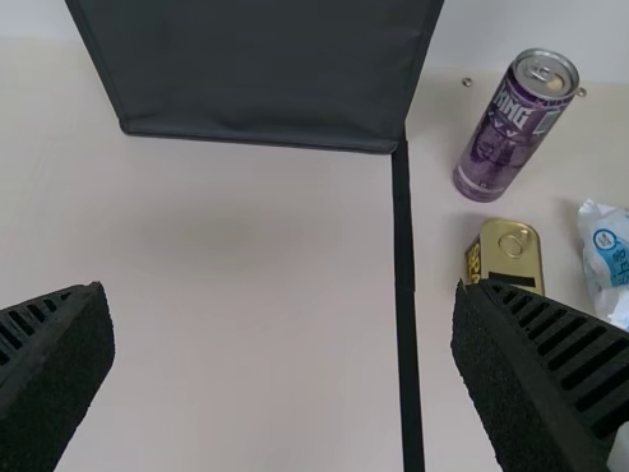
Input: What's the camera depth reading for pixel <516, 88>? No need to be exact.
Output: ~40 cm.
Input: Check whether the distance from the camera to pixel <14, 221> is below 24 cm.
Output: Nope.
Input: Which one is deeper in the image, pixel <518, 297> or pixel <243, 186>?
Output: Pixel <243, 186>.
